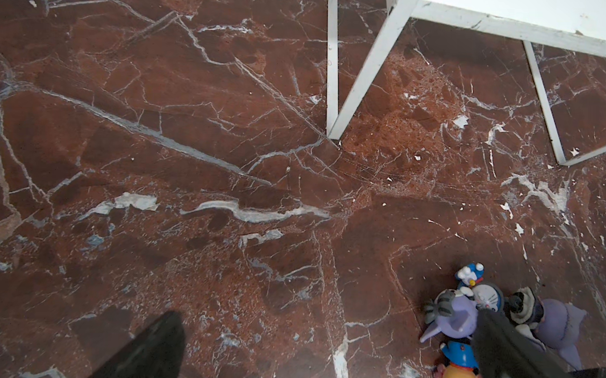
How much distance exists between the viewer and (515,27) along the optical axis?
0.155 m

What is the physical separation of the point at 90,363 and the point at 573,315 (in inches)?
14.99

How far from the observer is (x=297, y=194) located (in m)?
0.279

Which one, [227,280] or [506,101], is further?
[506,101]

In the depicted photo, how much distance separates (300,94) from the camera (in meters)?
0.307

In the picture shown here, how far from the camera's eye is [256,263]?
0.259m

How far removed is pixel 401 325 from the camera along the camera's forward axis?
261mm

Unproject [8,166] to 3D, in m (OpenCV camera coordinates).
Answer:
(-0.229, -0.019, 0.254)

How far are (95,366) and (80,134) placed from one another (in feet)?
0.553

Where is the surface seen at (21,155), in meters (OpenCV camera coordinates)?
(-0.223, -0.027, 0.257)

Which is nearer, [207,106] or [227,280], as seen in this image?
[227,280]

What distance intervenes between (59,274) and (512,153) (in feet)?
1.445

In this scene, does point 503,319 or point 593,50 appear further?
point 593,50

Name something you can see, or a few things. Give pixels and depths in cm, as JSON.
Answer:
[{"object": "plastic toys", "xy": [461, 320], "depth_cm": 23.3}, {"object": "worktop", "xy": [135, 124], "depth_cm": 27.6}]

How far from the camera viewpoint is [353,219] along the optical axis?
27.9cm

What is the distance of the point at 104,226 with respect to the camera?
25.2 cm

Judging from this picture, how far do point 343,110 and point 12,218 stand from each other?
0.262 m

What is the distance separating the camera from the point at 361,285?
265 mm
